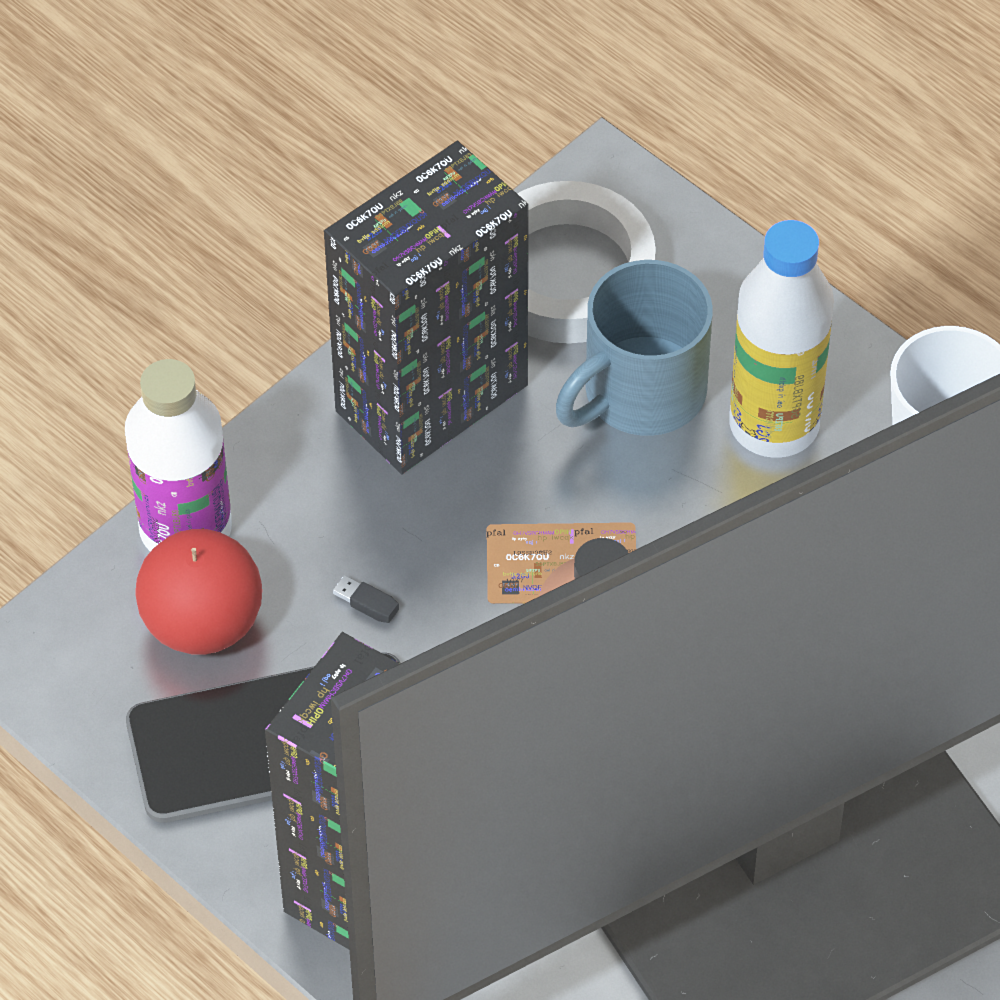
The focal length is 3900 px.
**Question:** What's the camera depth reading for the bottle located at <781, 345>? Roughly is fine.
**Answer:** around 2.2 m

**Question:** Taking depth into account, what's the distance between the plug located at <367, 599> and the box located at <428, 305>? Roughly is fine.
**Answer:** around 0.2 m

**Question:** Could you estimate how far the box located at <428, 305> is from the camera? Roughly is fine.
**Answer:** around 2.2 m

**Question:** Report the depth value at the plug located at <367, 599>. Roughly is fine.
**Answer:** around 2.2 m

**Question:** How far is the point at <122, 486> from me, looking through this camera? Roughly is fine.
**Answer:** around 3.1 m

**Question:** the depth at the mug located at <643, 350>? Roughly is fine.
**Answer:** around 2.3 m

